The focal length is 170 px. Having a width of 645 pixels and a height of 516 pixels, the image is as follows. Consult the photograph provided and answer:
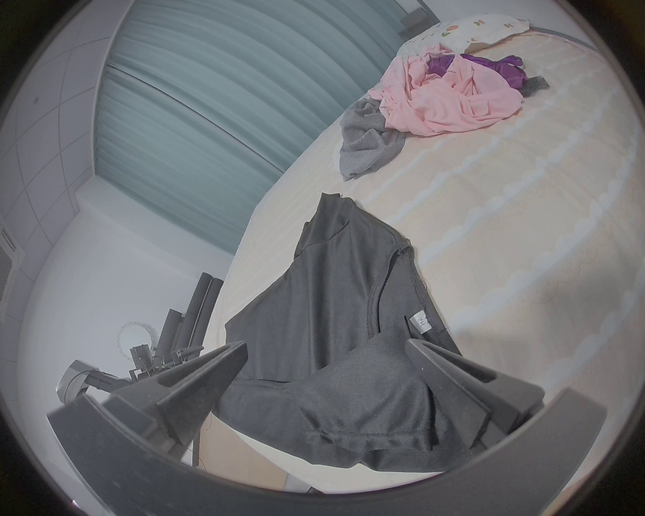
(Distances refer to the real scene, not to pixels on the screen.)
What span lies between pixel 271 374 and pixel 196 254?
2634mm

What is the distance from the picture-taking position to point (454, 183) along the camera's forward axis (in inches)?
6.77

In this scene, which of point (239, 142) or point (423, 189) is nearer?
point (423, 189)

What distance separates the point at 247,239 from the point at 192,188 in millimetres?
1402

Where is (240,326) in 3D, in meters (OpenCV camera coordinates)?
(-0.232, 0.194, 0.444)

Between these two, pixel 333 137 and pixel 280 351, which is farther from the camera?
pixel 333 137

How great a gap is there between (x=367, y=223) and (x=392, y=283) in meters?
0.098

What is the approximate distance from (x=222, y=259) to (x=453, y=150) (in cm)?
296.8

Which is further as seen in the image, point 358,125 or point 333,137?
point 333,137

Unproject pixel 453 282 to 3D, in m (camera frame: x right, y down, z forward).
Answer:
(0.122, 0.022, 0.136)

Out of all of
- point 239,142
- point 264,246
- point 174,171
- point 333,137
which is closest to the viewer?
point 264,246

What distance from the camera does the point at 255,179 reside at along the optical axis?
5.308ft

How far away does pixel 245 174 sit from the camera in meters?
1.566

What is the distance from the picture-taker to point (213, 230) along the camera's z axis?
2.233 metres

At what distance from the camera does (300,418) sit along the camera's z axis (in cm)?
16.3

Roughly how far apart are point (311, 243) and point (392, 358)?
23.5 centimetres

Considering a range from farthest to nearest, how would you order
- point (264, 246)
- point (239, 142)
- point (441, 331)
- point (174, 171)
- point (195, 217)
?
point (195, 217) > point (174, 171) > point (239, 142) > point (264, 246) > point (441, 331)

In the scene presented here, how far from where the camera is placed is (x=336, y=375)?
0.542ft

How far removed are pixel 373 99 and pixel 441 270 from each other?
0.392m

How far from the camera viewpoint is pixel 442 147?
0.206 m

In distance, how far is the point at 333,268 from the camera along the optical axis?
26.8cm

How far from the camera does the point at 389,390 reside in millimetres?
122

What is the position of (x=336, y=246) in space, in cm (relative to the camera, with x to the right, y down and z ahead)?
(2.4, -1.8, 28.9)
